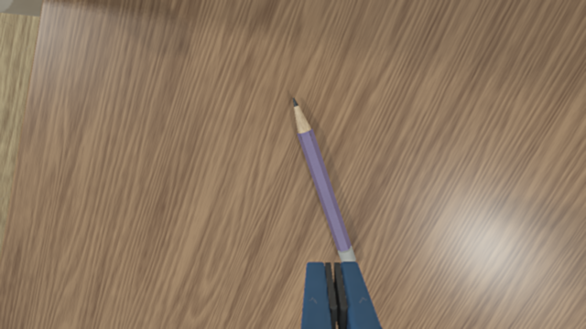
> From the camera, how far is the spot at (511, 122)?
0.210 meters
> Please estimate how far the spot at (49, 319) lies from the spot at (350, 143).
0.240 meters
> Depth of the spot at (100, 84) from the viewer?
0.214 meters
> how far the spot at (139, 192) from the pencil at (323, 185)
0.112 meters
> I'd like the distance from the camera to the pencil at (323, 185).
0.217 meters
> Depth of the spot at (351, 128) from the viewer?
0.215 meters
